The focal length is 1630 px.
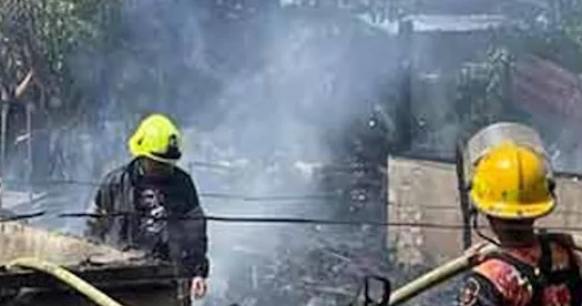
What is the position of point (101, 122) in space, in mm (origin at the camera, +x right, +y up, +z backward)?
(-2293, 371, -19721)

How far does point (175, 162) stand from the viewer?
9046 millimetres

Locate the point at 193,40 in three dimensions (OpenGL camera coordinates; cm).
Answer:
(-119, 137, -2001)

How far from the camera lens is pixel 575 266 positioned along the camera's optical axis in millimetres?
5182

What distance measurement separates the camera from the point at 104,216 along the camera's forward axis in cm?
815

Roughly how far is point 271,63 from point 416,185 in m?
7.68

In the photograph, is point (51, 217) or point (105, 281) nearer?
point (105, 281)

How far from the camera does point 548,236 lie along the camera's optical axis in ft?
16.8

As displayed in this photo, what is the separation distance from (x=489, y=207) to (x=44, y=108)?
15129 millimetres

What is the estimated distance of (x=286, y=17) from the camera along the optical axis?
2051 centimetres

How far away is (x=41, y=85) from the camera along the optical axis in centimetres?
1977

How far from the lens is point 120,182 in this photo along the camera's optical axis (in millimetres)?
8990

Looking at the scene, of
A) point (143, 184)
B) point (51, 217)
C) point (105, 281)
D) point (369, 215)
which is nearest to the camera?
point (105, 281)

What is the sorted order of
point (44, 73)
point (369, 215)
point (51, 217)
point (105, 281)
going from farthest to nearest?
point (44, 73)
point (369, 215)
point (51, 217)
point (105, 281)

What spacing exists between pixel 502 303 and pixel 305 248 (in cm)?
862

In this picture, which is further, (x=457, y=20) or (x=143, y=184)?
(x=457, y=20)

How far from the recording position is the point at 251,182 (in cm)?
1636

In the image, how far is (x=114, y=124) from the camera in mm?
19699

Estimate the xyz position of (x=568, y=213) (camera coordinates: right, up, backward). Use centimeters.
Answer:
(188, -41, -1127)

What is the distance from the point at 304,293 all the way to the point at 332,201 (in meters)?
4.27

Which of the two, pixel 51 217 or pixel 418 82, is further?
pixel 418 82

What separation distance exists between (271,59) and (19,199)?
7981mm

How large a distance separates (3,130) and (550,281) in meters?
14.7
